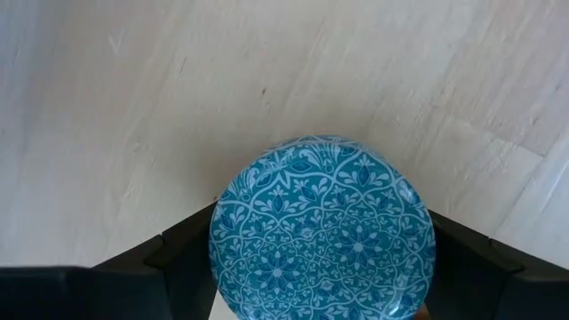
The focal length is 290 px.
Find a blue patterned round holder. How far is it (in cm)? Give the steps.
Location: (323, 235)
Endpoints: (211, 228), (432, 228)
Size in pixels = 432 - 211 = 221 px
Actual size ≈ 5.6 cm
Distance from the camera = focal length * actual size / size in pixels = 290 * 5.6 / 221 = 7.3 cm
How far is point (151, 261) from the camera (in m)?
0.06
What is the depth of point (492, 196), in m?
0.10
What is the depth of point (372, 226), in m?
0.07
